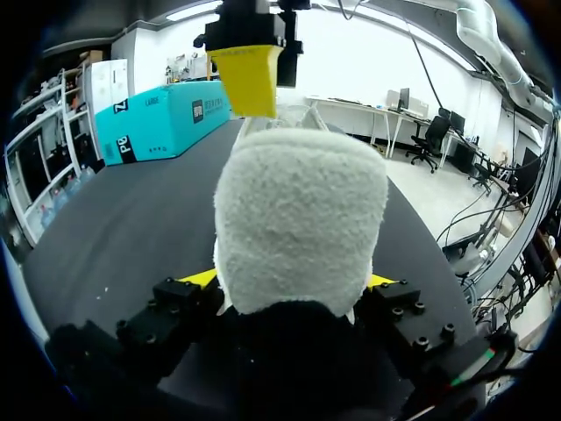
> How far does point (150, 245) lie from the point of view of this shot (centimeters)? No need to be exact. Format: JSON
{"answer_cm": 15}
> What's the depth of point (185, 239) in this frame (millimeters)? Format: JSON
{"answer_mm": 160}
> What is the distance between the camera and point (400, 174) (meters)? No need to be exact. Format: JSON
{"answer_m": 2.06}
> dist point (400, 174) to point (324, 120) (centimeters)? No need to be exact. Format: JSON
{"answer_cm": 159}
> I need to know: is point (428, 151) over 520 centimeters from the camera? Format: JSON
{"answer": false}
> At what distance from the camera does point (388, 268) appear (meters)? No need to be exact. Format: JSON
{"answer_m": 0.14}
